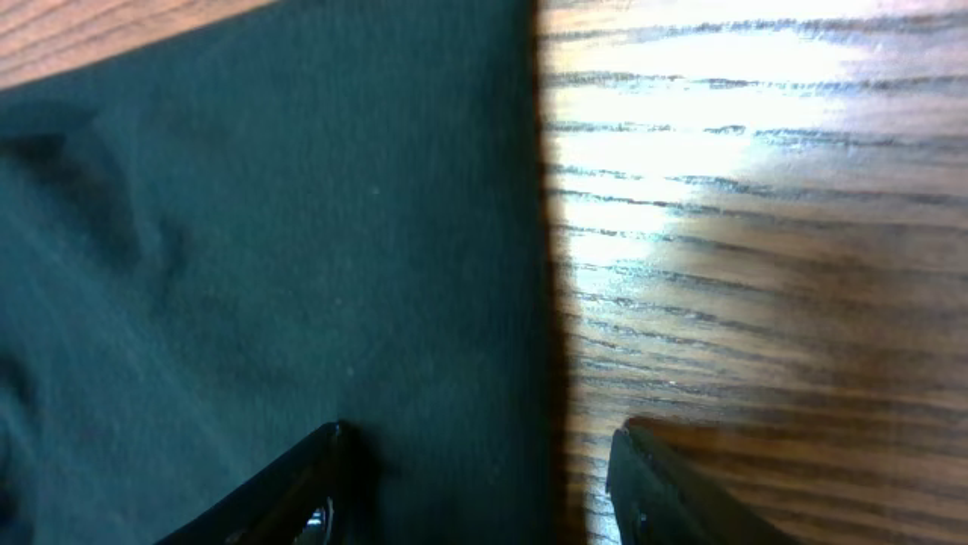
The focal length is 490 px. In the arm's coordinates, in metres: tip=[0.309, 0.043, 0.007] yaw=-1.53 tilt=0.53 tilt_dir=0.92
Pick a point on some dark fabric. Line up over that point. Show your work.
Dark fabric: pixel (274, 239)
Spot straight below the gripper: (488, 440)
Offset right in the picture ≈ -0.055 m
Offset up in the picture ≈ 0.039 m
Picture right, in the arm's axes = (cos(yaw), sin(yaw)) = (cos(-1.53), sin(-1.53)) = (0.041, -0.999)
Picture up, in the arm's axes = (-sin(yaw), cos(yaw)) = (0.999, 0.041)
Move = offset right · picture right + offset up · picture up = -0.055 · (0.041, -0.999) + 0.039 · (0.999, 0.041) = (0.037, 0.057) m
Goal = tip + move = (0.309, 0.043) + (0.037, 0.057) = (0.346, 0.100) m
Distance to move = √(0.037² + 0.057²) = 0.068 m
Lined up to begin with (within 0.02 m)? 0.068 ≥ 0.02, so no
